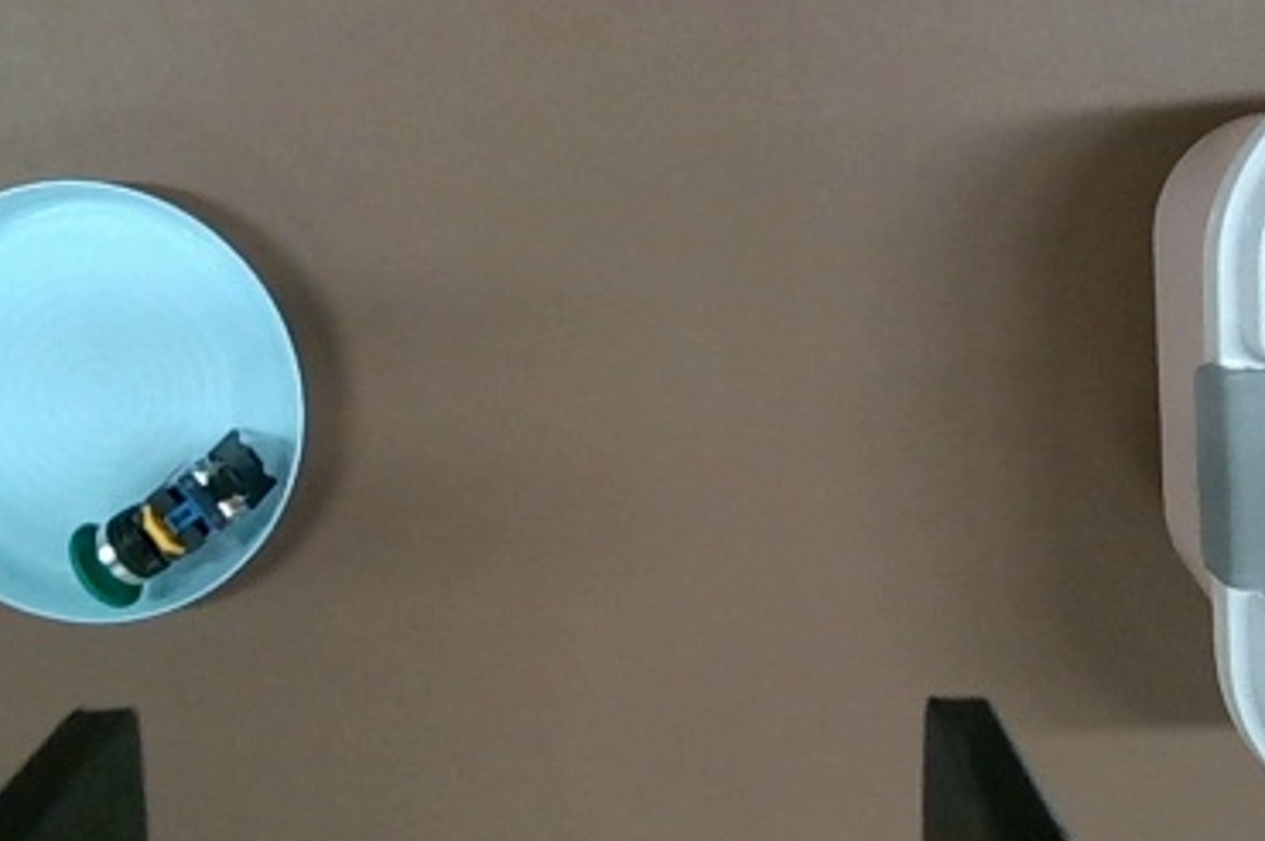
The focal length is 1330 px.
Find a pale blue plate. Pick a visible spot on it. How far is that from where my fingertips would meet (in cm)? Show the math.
Where the fingertips would meet: at (542, 731), depth ~ 16.4 cm
Pale blue plate: at (73, 336), depth ~ 55.3 cm
Ahead = object depth - fingertip depth = 55.3 - 16.4 = 38.9 cm
Right of the fingertips ~ -22.1 cm
Down from the fingertips ~ -1.8 cm
Straight-line distance = sqrt(ahead**2 + right**2 + down**2) = sqrt(38.9**2 + (-22.1)**2 + (-1.8)**2) = 44.8 cm
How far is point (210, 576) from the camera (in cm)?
54.0
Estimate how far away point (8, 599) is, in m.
0.549
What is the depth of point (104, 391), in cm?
55.5
